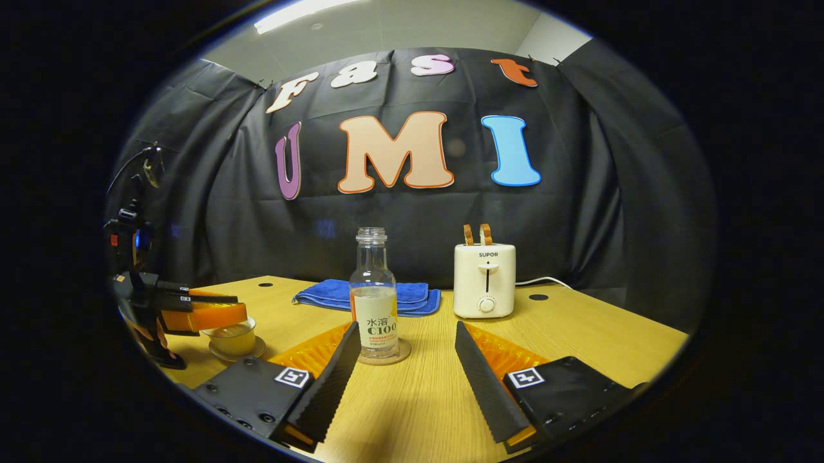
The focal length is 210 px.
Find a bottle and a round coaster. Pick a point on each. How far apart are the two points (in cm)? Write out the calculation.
Bottle: pixel (373, 294), depth ~ 22.6 cm
Round coaster: pixel (387, 361), depth ~ 22.2 cm
Difference across the image ~ 10.9 cm
Depth difference = 22.6 - 22.2 = 0.4 cm
Distance = sqrt(difference across the image**2 + depth difference**2) = sqrt(10.9**2 + 0.4**2) = 10.9 cm
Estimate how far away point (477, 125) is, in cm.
56.9
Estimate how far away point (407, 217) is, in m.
0.617
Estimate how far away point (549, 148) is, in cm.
52.5
